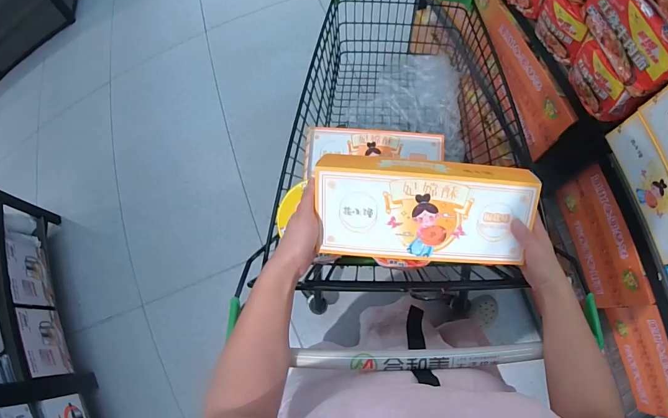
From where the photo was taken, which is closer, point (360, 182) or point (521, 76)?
point (360, 182)

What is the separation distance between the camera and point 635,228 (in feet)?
1.880

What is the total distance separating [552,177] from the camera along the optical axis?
2.875 feet

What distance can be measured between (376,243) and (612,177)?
510 mm

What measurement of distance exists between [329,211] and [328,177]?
4.2 centimetres

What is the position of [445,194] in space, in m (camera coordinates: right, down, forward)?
(0.131, -0.018, 0.437)

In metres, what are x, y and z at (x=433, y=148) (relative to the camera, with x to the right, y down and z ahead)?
(0.198, -0.122, 0.743)

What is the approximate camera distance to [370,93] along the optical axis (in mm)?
1085

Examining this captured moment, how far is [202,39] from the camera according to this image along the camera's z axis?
73.65 inches

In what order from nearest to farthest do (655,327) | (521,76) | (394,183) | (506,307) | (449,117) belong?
1. (394,183)
2. (655,327)
3. (521,76)
4. (449,117)
5. (506,307)

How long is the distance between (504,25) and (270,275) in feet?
2.637

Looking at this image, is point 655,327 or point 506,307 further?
point 506,307

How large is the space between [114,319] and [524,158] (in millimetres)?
1671

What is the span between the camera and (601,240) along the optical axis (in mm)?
733

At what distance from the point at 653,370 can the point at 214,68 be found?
2110 millimetres

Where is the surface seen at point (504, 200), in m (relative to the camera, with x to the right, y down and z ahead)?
(0.203, -0.010, 0.427)

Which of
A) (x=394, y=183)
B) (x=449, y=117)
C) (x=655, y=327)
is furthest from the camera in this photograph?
(x=449, y=117)

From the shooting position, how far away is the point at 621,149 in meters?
0.548

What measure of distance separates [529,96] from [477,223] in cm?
57.3

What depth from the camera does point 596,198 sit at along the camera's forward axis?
713 mm

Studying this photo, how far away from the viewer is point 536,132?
2.749 feet

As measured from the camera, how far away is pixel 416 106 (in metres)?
1.063

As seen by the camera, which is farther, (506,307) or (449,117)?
(506,307)
